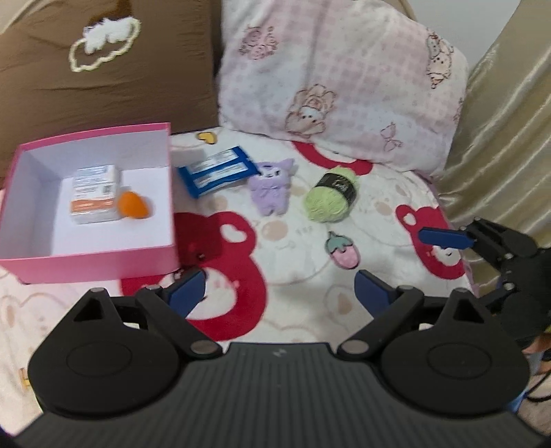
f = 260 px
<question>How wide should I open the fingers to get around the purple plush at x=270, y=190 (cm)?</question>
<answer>7.9 centimetres or so.</answer>
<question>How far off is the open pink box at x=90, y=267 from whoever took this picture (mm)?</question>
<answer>Roughly 266 millimetres from the viewpoint.</answer>
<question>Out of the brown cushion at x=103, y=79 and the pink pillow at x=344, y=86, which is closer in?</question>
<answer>The closer one is the brown cushion.</answer>
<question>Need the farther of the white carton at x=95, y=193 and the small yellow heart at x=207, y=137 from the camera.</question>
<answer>Farther: the small yellow heart</answer>
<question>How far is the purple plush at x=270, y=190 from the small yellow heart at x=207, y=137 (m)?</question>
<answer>Close to 0.177 metres.</answer>
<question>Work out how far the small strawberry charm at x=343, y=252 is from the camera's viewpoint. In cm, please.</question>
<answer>About 47.1 centimetres.</answer>
